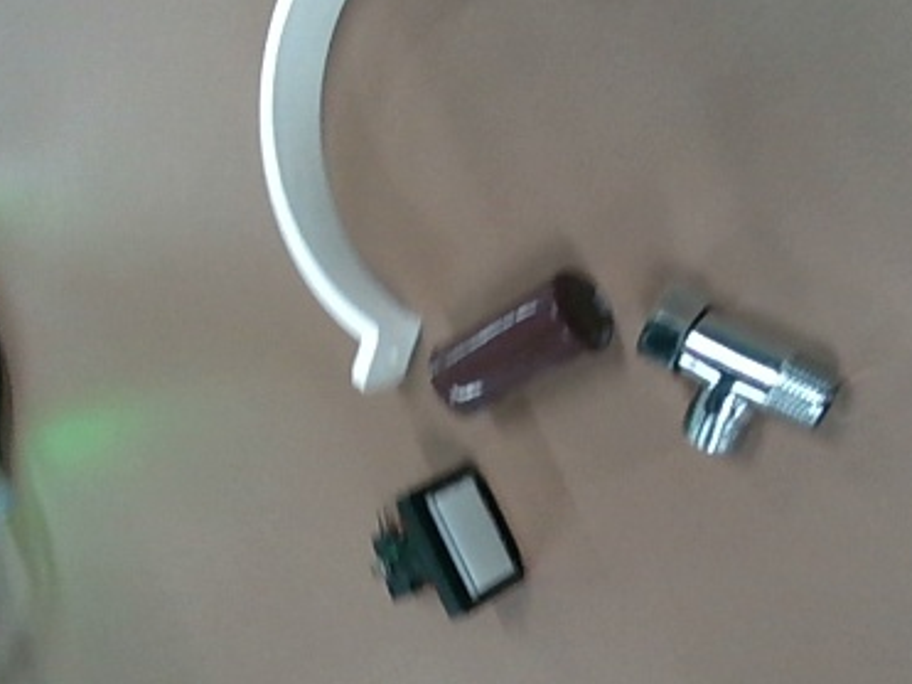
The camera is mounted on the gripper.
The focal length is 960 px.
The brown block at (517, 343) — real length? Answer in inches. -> 2.6 in
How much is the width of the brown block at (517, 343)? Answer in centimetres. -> 2.4 cm
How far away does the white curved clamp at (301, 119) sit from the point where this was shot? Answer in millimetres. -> 363 mm
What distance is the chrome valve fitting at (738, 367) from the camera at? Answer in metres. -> 0.277 m
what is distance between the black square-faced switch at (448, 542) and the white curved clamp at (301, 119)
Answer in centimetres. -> 17.0 cm
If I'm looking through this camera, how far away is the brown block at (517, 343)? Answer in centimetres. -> 31.1 cm
